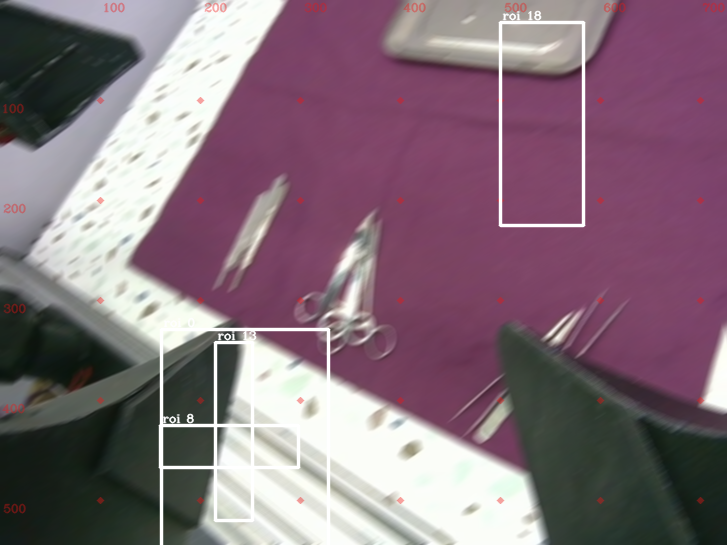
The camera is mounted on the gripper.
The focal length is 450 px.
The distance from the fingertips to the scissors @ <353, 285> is 290 millimetres.
